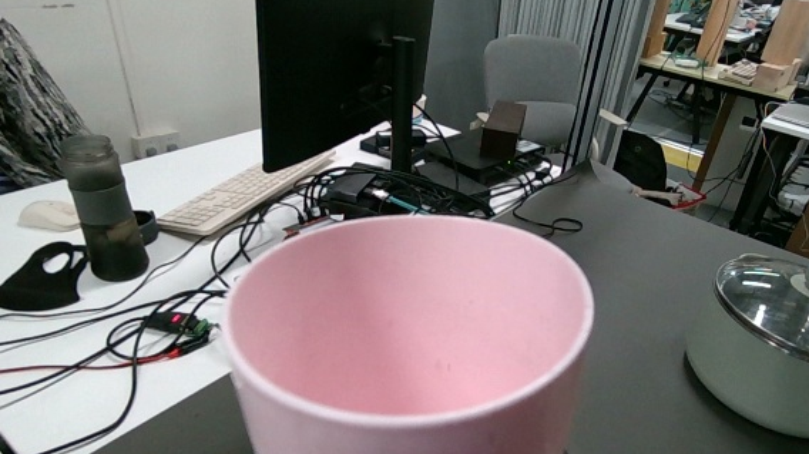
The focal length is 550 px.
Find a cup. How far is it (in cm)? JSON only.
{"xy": [406, 349], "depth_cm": 15.3}
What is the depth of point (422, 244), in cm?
14.1
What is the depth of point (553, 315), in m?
0.127
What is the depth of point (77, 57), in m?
1.918
